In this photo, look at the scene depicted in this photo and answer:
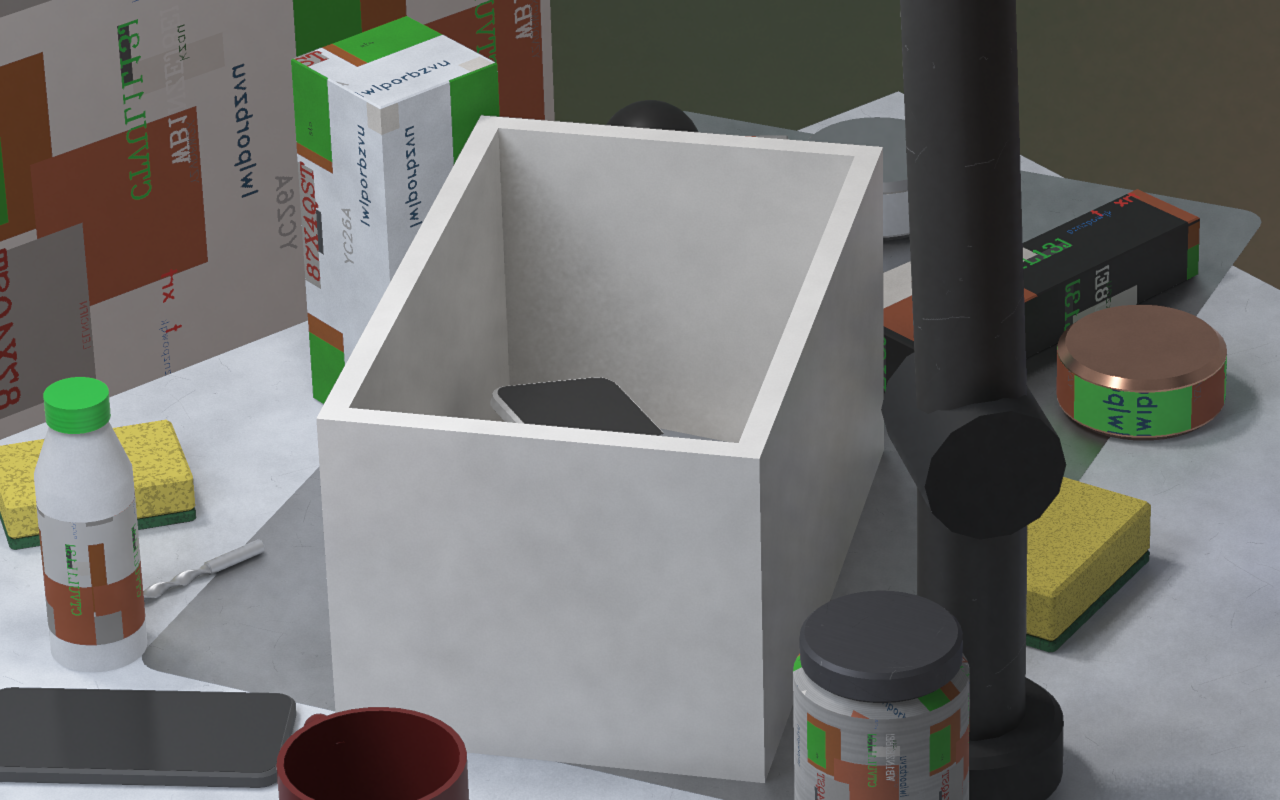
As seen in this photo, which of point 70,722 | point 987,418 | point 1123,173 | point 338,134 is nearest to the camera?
point 987,418

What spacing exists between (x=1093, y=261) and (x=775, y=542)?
1.417 ft

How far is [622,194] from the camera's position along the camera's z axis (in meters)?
2.59

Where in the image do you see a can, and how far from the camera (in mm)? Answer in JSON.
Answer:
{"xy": [1141, 372], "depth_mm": 2632}

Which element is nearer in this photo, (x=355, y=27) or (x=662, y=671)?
(x=662, y=671)

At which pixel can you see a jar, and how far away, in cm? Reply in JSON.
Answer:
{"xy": [881, 701], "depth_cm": 222.8}

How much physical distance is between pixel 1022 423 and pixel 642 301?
0.39 m

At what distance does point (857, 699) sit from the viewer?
2.23m

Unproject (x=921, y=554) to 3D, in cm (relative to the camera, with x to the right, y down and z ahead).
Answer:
(12.3, 6.8, 232.2)

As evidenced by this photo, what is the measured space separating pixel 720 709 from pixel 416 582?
0.485ft

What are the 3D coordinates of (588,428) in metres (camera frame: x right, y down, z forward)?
(-0.024, 0.014, 2.518)

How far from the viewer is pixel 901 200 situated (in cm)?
281.8

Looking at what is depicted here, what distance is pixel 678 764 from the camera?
2394 millimetres

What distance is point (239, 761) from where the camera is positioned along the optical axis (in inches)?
94.52

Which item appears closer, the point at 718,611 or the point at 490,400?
the point at 718,611

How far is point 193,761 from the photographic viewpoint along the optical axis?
2402 mm

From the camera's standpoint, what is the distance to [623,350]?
263.2cm

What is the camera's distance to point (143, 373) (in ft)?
10.42

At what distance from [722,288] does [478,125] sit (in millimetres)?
144
